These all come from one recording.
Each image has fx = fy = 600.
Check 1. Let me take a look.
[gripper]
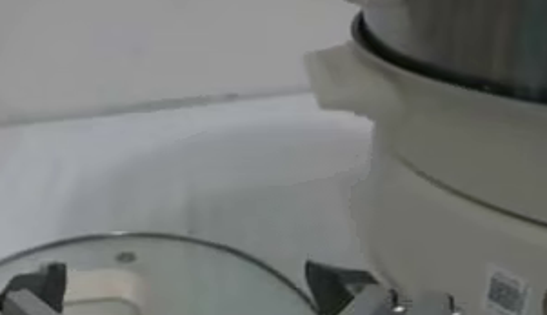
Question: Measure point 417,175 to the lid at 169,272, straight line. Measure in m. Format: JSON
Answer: {"result_m": 0.173}

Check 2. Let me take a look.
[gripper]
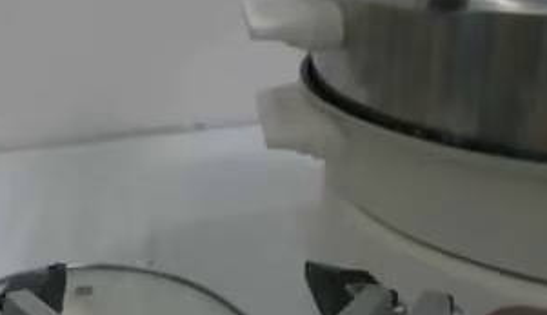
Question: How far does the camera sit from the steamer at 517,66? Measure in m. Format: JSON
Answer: {"result_m": 0.236}

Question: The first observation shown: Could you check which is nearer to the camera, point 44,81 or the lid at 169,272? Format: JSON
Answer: {"result": "lid at 169,272"}

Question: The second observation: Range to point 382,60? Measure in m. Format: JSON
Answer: {"result_m": 0.275}

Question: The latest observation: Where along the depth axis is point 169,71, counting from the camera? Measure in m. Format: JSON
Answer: {"result_m": 0.662}

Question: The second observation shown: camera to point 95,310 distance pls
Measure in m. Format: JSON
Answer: {"result_m": 0.389}

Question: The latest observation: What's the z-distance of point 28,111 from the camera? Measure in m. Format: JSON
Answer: {"result_m": 0.652}

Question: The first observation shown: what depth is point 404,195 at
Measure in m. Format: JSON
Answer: {"result_m": 0.330}

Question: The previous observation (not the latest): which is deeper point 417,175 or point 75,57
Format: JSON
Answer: {"result": "point 75,57"}

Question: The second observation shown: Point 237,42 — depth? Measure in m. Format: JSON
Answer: {"result_m": 0.662}

